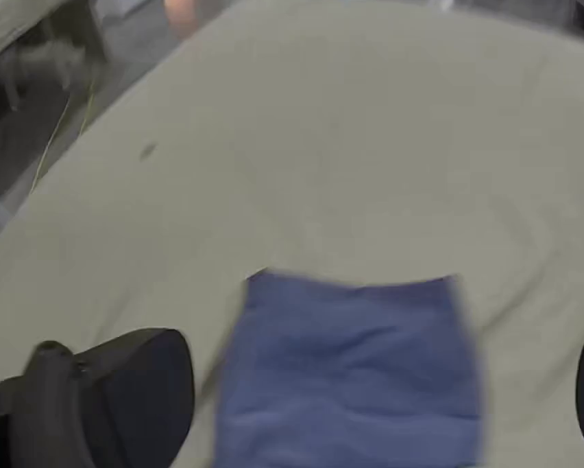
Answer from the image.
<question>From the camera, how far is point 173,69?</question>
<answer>715 mm.</answer>
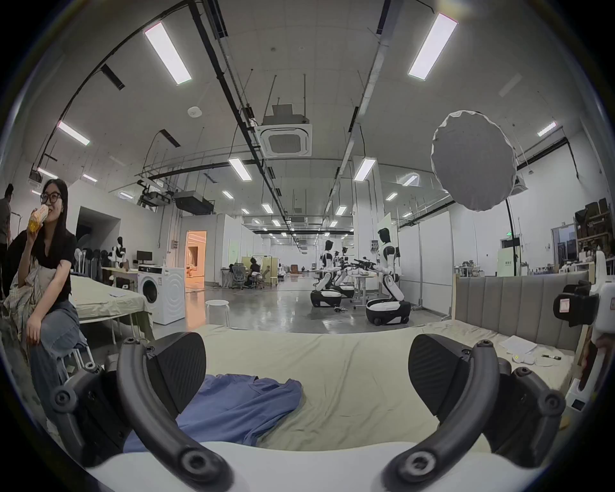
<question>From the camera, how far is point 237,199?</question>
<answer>8990 mm.</answer>
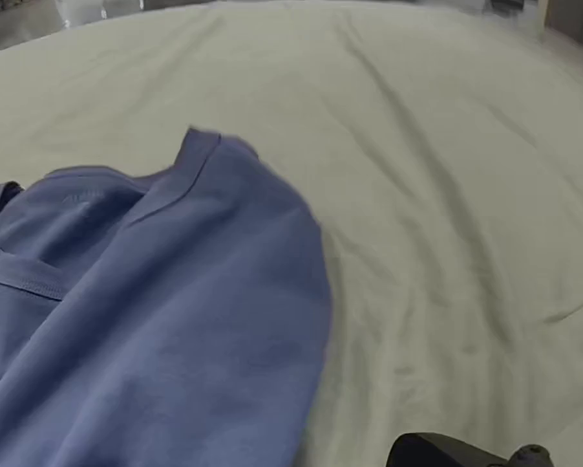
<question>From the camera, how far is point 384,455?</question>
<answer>126 mm.</answer>
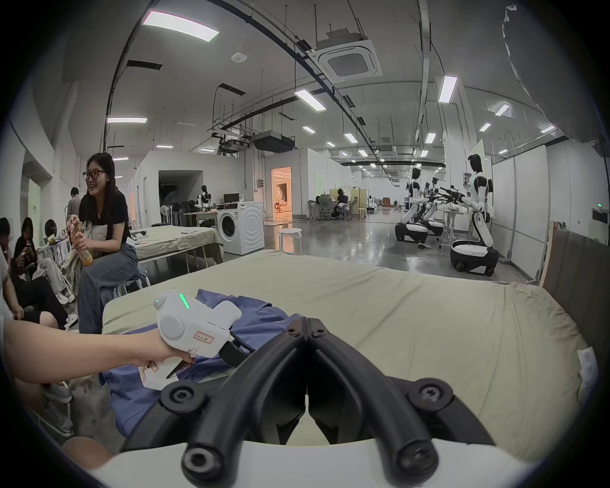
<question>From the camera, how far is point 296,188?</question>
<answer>7816 mm.</answer>
